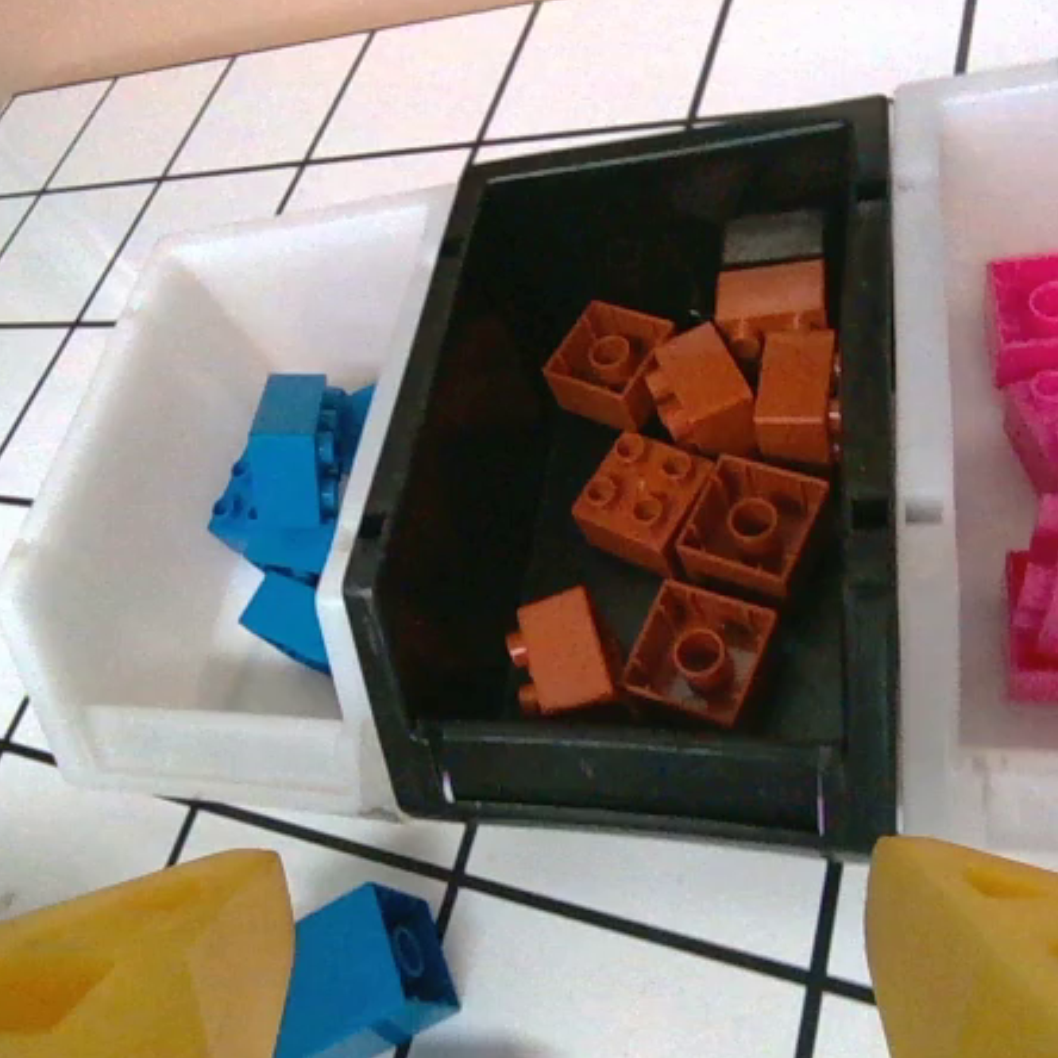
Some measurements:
Q1. Tell me whether the orange-brown brick at pixel (639, 492) is left or right of the blue brick at pixel (370, 985) in the image.
A1. right

Q2. Which way, up or down in the image, would the blue brick at pixel (370, 985) have to slide to end up at the orange-brown brick at pixel (639, 492)?
A2. up

Q3. If the gripper fingers can only open to 62 millimetres, is the orange-brown brick at pixel (639, 492) narrow enough to fit between them? Write 1 for yes and 0 for no.
A3. 1

